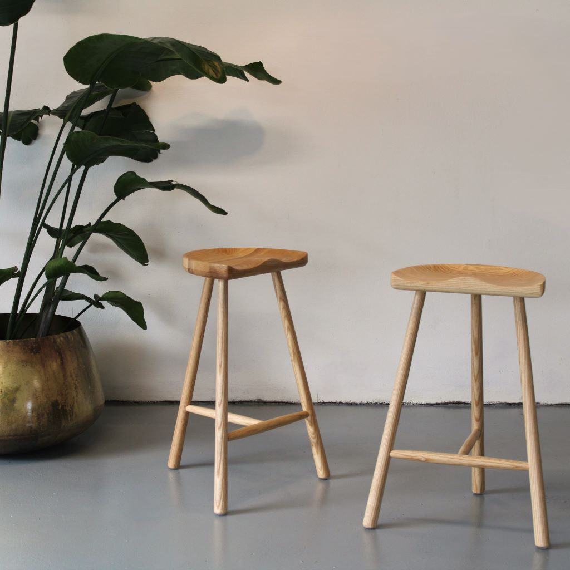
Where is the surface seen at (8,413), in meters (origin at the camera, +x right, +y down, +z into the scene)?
(-0.84, 0.39, 2.05)

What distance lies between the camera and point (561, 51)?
8.01 feet

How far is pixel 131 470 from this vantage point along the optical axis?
81.7 inches

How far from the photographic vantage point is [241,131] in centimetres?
253

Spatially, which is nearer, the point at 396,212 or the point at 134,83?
the point at 134,83

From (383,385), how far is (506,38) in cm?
137

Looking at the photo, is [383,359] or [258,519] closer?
[258,519]

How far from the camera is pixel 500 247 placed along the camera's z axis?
8.43 feet

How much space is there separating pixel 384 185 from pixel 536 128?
593mm

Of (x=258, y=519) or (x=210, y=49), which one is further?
(x=210, y=49)

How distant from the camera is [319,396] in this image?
8.80 ft

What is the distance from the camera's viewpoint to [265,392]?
2.69m

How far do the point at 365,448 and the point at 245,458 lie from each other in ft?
1.33

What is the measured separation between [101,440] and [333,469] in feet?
2.67

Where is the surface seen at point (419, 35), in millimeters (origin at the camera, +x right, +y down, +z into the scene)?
(489, -908, 2451)

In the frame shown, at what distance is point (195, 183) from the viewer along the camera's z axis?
2.57m

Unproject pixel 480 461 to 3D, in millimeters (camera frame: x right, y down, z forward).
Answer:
(479, 432, 1651)

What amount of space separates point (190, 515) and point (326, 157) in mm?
1384

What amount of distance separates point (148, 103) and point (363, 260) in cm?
101

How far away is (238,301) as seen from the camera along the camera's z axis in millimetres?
2646

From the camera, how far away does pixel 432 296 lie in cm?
261
